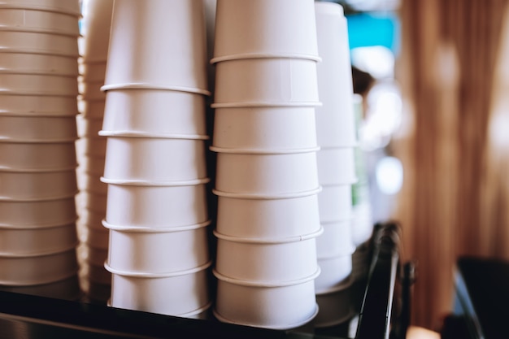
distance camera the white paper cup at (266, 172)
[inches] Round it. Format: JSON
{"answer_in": 19}

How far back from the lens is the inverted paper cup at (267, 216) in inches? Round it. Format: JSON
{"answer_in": 19}

